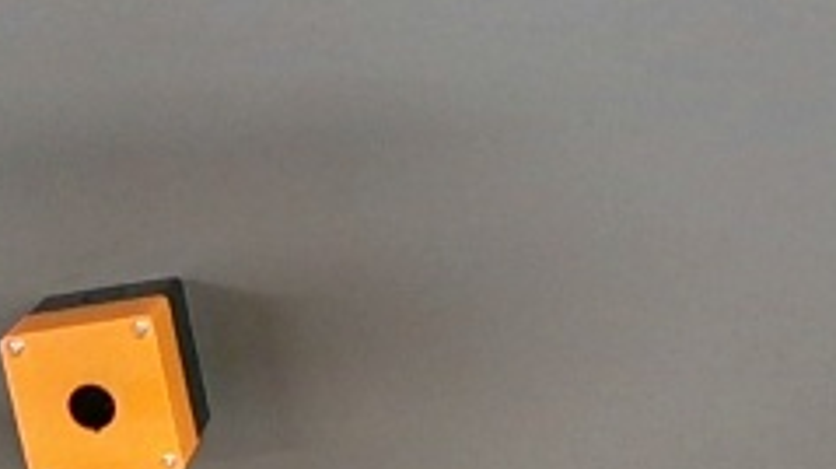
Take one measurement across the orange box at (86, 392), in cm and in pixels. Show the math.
Physical size ≈ 8.3 cm
Edges: (15, 407), (196, 371)
Size in the image = √((196 − 15)² + (407 − 371)²) = 185 px
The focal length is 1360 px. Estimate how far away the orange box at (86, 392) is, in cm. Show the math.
Distance from the camera = focal length × physical size ÷ size in the image = 1360 × 8.3 ÷ 185 = 61.0 cm
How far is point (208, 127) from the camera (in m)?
0.660
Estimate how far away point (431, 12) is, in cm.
64.7
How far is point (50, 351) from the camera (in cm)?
61.4
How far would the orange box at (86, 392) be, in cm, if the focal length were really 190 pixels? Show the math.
Distance from the camera = focal length × physical size ÷ size in the image = 190 × 8.3 ÷ 185 = 8.5 cm
